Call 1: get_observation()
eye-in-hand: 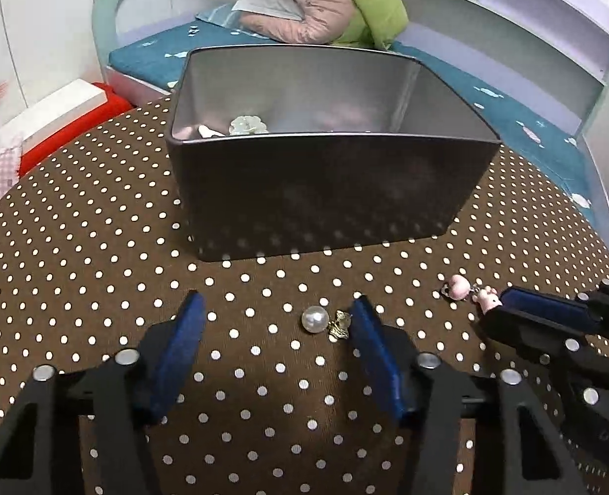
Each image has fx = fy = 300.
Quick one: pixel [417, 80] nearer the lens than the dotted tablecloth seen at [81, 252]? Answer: No
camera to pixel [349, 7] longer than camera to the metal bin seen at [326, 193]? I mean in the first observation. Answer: Yes
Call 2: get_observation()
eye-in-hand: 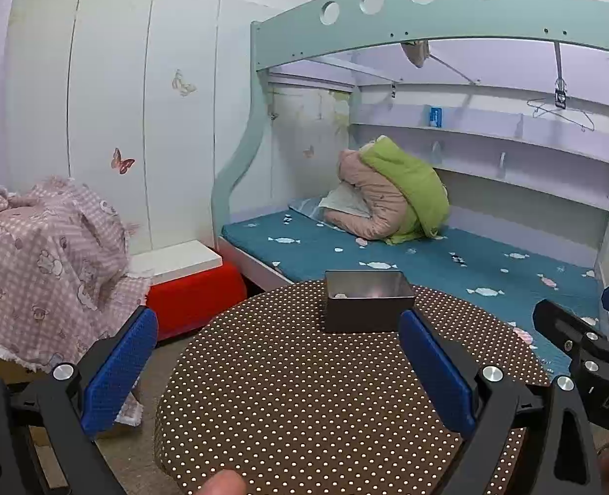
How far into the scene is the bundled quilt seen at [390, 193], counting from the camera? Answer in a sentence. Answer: From the viewpoint of this photo, the bundled quilt seen at [390, 193] is 1.514 m away.
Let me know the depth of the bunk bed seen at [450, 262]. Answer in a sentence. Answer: The camera's distance to the bunk bed seen at [450, 262] comes out to 1.363 m.
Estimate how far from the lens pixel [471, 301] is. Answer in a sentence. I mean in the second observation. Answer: From the lens, pixel [471, 301] is about 1.035 m away.
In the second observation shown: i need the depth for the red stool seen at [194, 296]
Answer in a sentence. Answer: The range from the camera to the red stool seen at [194, 296] is 1.355 m.
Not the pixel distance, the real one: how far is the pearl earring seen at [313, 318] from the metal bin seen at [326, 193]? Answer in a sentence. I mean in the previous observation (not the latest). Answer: The actual distance between the pearl earring seen at [313, 318] and the metal bin seen at [326, 193] is close to 0.051 m.
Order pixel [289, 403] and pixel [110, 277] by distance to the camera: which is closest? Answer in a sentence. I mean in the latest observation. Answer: Comparing pixel [289, 403] and pixel [110, 277], the smaller distance from the camera belongs to pixel [289, 403].
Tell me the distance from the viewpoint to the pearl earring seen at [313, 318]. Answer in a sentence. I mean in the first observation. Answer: The depth of the pearl earring seen at [313, 318] is 0.122 m.
